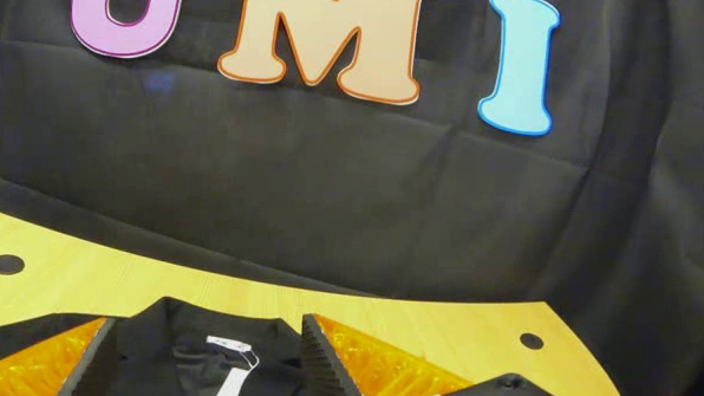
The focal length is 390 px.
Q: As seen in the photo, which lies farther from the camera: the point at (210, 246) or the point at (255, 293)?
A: point at (210, 246)
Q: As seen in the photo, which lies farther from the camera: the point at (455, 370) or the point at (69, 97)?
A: point at (69, 97)
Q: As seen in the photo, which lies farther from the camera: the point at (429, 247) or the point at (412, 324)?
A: point at (429, 247)
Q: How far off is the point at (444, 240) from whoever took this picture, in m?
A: 0.750
